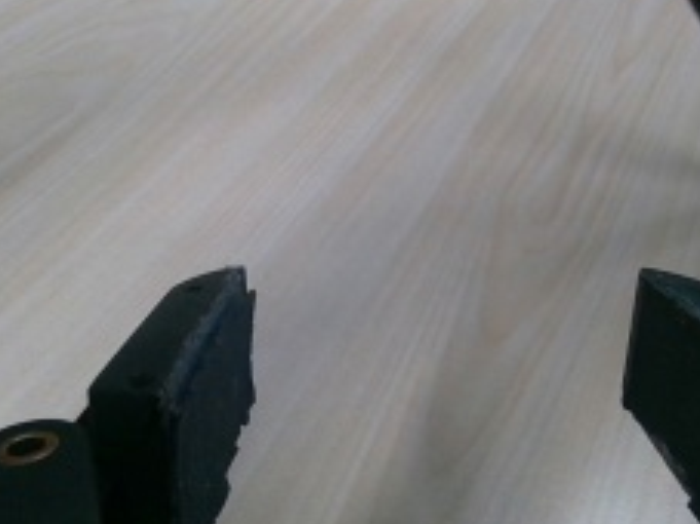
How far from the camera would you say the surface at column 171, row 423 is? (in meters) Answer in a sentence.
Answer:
Relative to the camera, the surface at column 171, row 423 sits at a depth of 0.070 m.
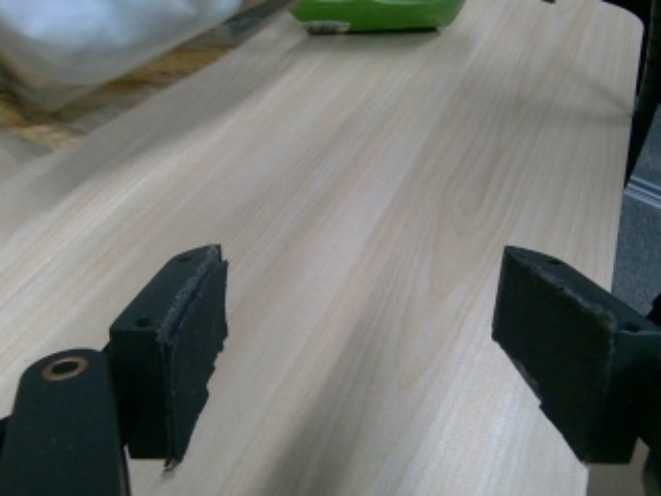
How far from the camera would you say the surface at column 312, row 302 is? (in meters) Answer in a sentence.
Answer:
Relative to the camera, the surface at column 312, row 302 sits at a depth of 0.180 m.
